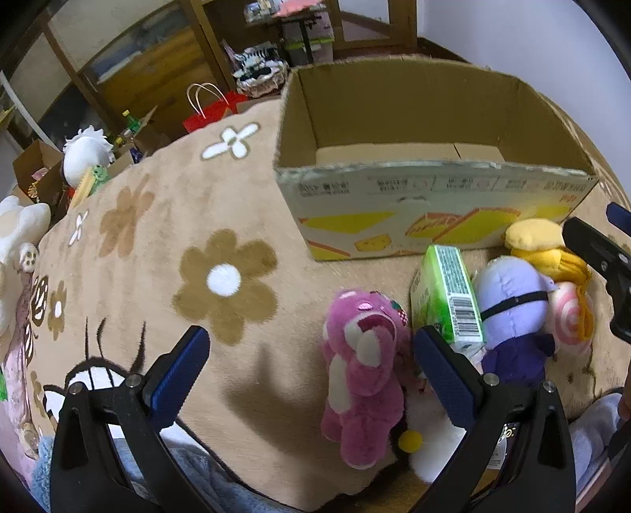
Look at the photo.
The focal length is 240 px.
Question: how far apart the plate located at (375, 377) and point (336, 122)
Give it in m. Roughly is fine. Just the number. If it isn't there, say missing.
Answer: missing

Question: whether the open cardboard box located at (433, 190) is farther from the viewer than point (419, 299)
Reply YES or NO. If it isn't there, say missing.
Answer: NO

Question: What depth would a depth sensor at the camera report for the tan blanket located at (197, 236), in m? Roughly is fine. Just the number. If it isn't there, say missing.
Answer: 0.25

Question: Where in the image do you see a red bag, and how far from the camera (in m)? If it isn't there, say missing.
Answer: (208, 110), 0.67m

